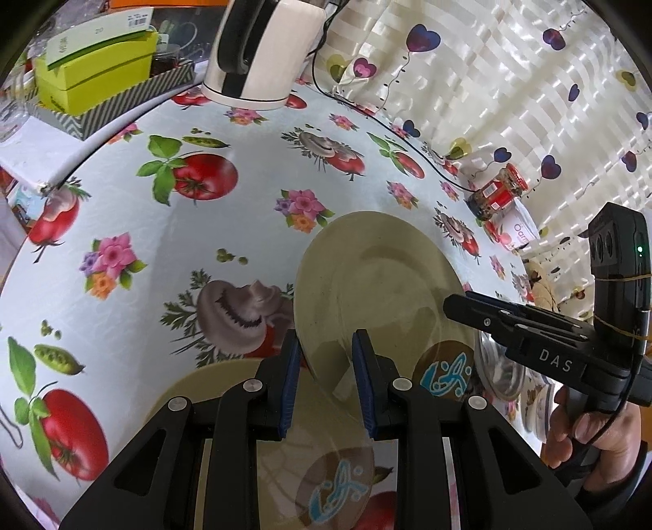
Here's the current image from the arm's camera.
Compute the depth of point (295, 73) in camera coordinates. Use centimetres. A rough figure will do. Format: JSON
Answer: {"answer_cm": 28}
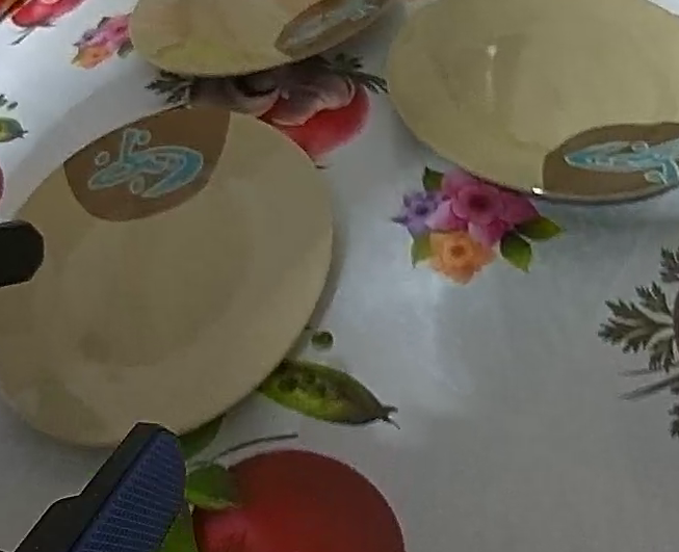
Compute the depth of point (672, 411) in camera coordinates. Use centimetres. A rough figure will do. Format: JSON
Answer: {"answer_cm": 18}
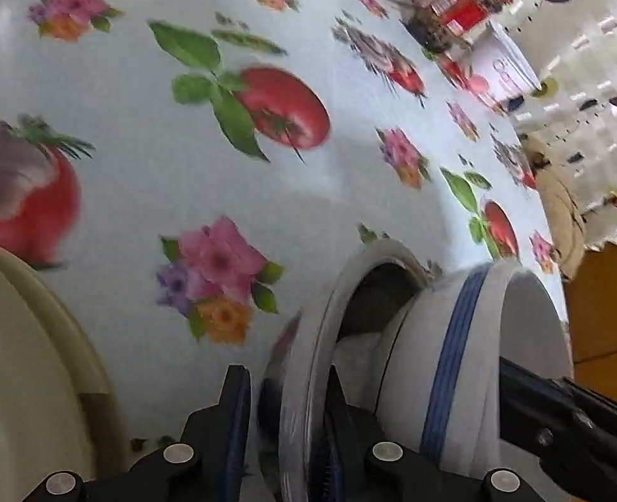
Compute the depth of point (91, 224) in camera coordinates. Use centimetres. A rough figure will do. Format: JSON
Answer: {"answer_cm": 14}
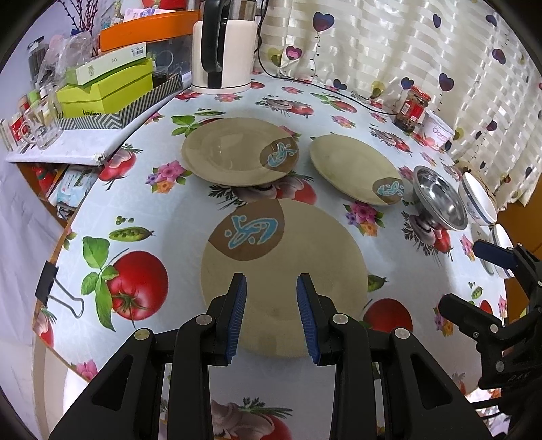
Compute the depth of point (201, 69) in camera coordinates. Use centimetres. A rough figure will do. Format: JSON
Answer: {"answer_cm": 33}
